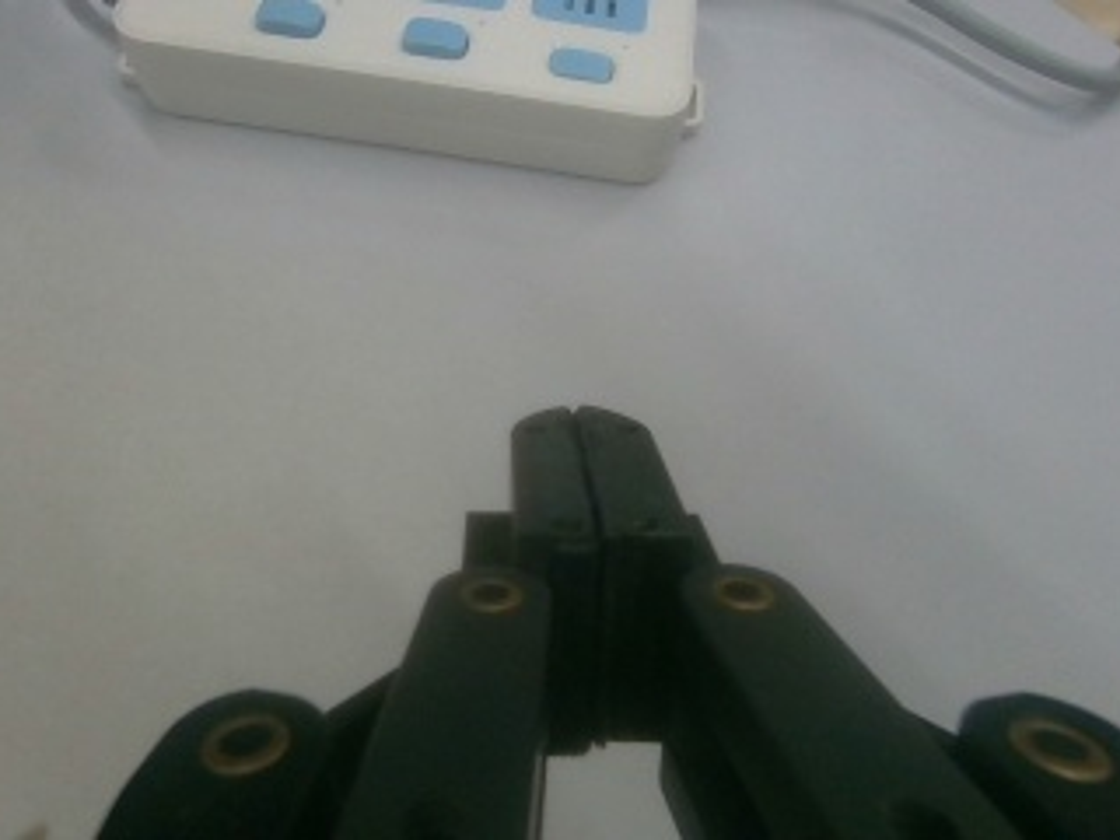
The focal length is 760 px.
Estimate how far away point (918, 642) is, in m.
0.187
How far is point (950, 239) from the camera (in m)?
0.239
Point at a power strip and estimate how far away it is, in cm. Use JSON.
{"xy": [526, 82], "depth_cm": 21.4}
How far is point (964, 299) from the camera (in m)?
0.231
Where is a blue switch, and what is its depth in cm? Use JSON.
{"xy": [439, 40], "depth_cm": 21.5}
